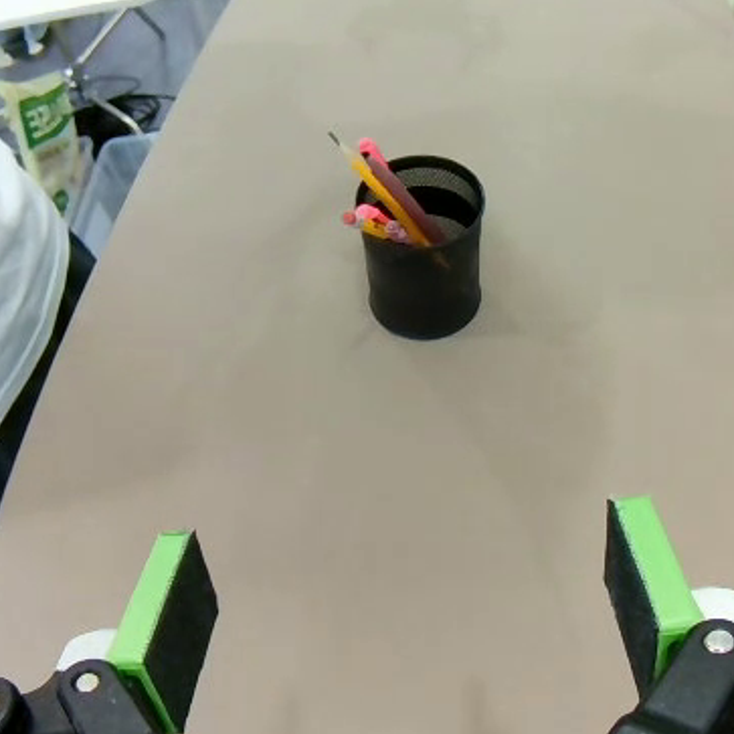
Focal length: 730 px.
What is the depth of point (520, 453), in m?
0.46
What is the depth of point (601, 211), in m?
0.58
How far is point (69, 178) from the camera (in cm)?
186.0
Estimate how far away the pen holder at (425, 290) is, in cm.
50.4
